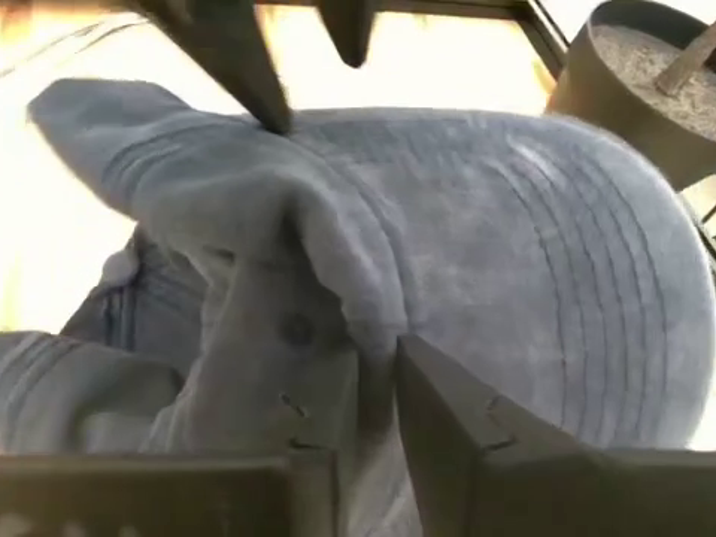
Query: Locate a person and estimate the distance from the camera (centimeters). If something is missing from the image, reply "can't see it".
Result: can't see it
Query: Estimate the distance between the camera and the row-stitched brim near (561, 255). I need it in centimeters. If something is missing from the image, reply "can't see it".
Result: The row-stitched brim near (561, 255) sits about 13.0cm away.
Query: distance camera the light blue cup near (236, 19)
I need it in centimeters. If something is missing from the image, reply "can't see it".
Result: can't see it
